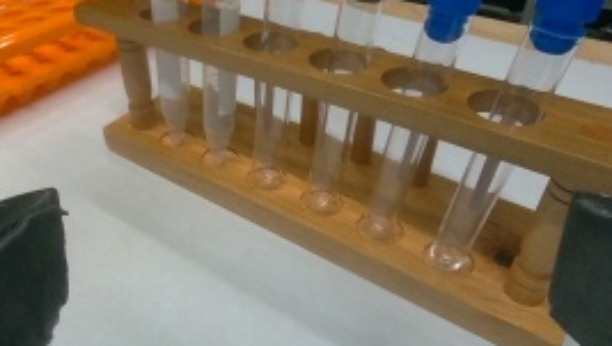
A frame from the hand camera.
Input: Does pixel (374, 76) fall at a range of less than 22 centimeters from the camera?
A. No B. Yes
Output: B. Yes
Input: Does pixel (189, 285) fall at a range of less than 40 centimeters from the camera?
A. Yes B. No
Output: A. Yes
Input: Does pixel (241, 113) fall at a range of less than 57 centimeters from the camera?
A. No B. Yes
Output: B. Yes
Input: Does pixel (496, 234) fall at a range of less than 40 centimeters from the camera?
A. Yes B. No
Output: A. Yes
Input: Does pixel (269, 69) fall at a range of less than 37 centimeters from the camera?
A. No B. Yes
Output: B. Yes
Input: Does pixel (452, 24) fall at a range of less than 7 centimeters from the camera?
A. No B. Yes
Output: A. No
